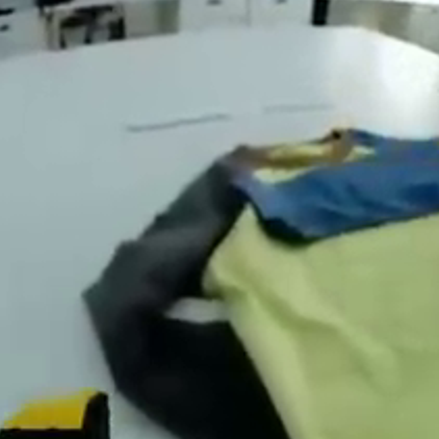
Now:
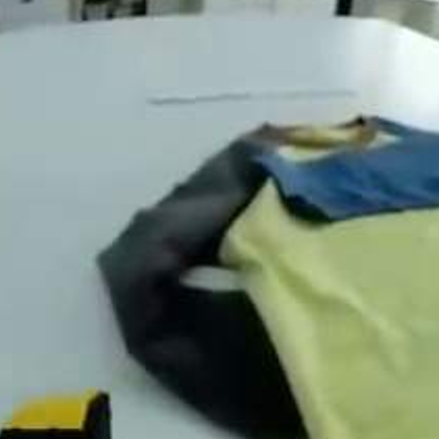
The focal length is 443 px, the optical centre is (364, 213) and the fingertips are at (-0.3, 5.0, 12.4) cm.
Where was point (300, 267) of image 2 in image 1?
[281, 291]
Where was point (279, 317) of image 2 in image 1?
[264, 345]
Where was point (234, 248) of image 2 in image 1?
[215, 278]
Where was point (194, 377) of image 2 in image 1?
[182, 410]
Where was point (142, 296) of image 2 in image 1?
[128, 332]
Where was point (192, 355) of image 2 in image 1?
[179, 389]
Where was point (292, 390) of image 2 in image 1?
[280, 417]
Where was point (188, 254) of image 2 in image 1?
[171, 287]
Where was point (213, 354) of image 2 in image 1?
[200, 387]
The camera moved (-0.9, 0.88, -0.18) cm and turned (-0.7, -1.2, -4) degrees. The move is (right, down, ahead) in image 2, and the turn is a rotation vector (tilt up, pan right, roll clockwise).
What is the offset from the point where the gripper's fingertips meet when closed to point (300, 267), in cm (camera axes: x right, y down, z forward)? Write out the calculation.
Same point in image 1: (281, 291)
Lens distortion: too large to triangulate
Estimated depth ≈ 28.8 cm
Right of the camera = (x - centre x) · depth / focal length = (300 - 364) · 28.8 / 443 = -4.2 cm
Down from the camera = (y - centre y) · depth / focal length = (267 - 213) · 28.8 / 443 = 3.5 cm
Offset = (right, down, depth) - fingertips = (-4.2, 3.5, 28.8) - (-0.3, 5.0, 12.4) = (-3.9, -1.5, 16.4) cm
Would closing now pinch that exact spot? no
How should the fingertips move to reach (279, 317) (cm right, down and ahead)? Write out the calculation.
Same point in image 1: (264, 345)
Lens distortion: too large to triangulate
Estimated depth ≈ 24.3 cm
Right of the camera ≈ -4.8 cm
Down from the camera ≈ 5.9 cm
Offset = (right, down, depth) - fingertips = (-4.8, 5.9, 24.3) - (-0.3, 5.0, 12.4) = (-4.5, 0.9, 11.9) cm
Would closing now pinch that exact spot? no
